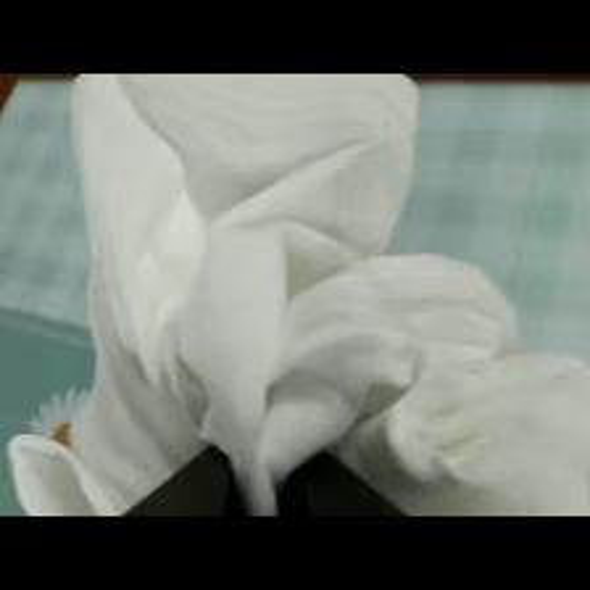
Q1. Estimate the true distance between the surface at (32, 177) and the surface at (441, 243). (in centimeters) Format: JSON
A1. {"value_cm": 57.0}

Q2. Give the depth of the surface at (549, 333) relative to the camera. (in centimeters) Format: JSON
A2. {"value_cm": 50.3}

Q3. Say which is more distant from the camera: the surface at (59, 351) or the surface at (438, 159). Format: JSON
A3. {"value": "surface at (59, 351)"}

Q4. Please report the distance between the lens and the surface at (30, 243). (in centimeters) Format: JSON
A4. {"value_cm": 79.7}

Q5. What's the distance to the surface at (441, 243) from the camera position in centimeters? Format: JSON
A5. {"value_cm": 57.5}

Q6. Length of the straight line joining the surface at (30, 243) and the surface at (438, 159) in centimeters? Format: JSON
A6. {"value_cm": 52.0}

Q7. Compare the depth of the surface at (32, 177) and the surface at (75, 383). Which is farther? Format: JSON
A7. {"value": "surface at (32, 177)"}

